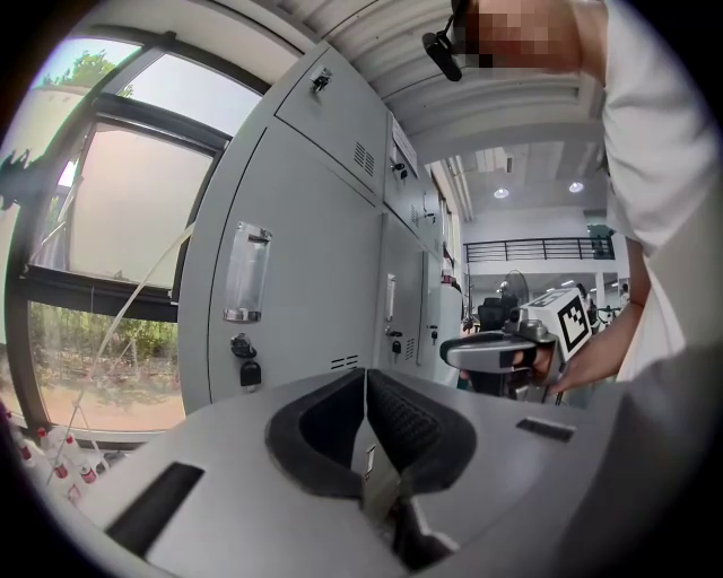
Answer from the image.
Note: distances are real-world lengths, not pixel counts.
Q: Give an estimate of the distance between pixel (514,235) and pixel (294,271). Round it.
A: Approximately 6.9m.
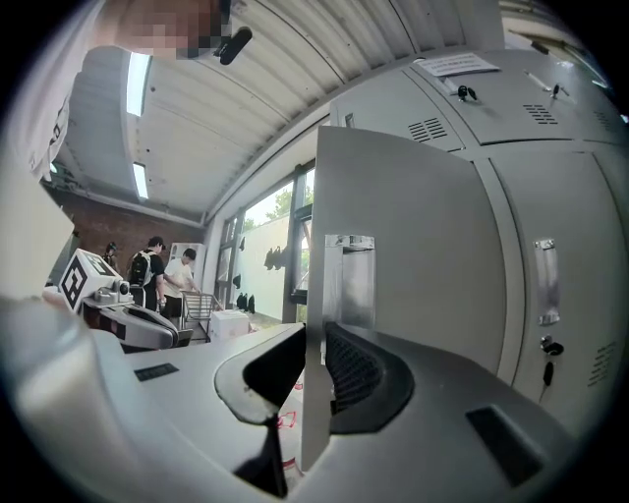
Q: Give an estimate of the distance between pixel (422,130) and pixel (423,276). Round it.
A: Approximately 0.3m.
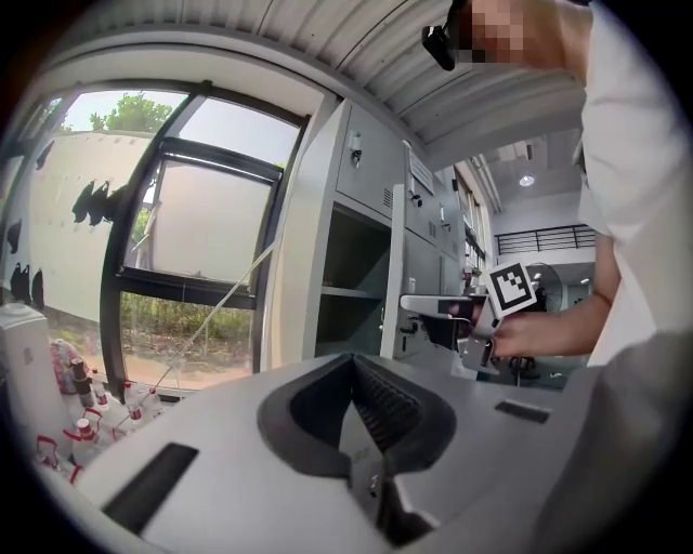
Q: Give an estimate of the distance between pixel (344,129) and pixel (435,160). Round it.
A: Approximately 1.6m.
